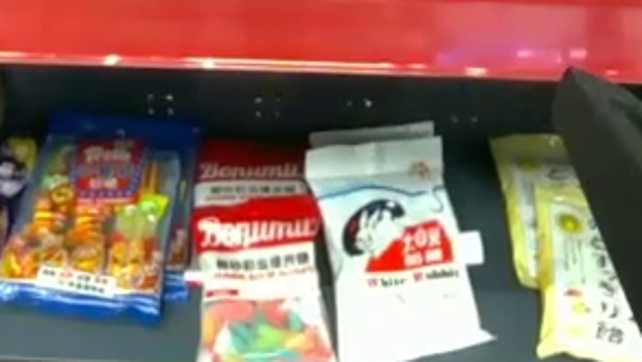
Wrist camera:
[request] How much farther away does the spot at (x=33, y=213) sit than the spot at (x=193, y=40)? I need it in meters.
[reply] 0.355
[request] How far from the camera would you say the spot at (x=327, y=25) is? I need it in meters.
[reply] 0.333
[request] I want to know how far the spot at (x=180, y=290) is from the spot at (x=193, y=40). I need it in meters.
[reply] 0.393
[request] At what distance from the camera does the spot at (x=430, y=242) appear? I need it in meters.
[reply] 0.701
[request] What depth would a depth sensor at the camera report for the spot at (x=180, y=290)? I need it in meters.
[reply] 0.679
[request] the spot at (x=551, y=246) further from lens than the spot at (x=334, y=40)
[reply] Yes
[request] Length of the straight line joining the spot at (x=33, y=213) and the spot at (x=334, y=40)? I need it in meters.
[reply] 0.465
